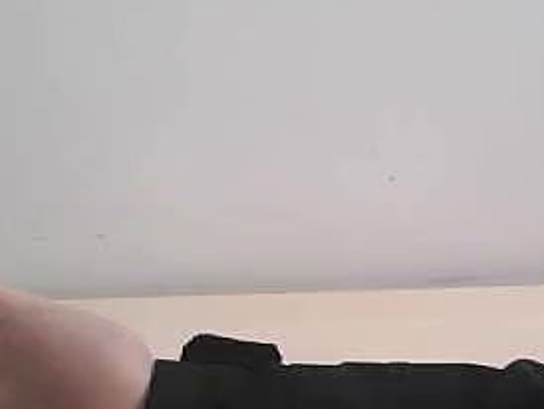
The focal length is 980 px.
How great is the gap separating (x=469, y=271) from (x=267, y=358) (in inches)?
16.68

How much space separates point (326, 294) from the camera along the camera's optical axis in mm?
711

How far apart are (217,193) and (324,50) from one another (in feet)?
0.42

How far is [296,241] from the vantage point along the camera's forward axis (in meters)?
0.71

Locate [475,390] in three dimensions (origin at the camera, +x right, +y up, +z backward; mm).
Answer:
(64, -58, -301)

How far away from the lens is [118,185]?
0.70m

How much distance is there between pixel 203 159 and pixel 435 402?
0.41m

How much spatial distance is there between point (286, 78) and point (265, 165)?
6.5 cm

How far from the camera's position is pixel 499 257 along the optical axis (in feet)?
2.36

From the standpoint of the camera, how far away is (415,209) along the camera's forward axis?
703mm

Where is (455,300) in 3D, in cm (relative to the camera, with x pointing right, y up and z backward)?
(13.2, -6.9, -69.4)

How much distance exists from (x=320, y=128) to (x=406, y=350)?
0.539ft

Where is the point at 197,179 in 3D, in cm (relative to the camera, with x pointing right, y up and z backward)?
(-5.2, 1.7, -69.3)

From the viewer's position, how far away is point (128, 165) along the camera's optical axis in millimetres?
690

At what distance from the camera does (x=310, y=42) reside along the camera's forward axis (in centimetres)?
65.3

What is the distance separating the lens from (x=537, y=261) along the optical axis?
0.72 meters

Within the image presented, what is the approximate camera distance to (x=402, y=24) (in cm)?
64.8
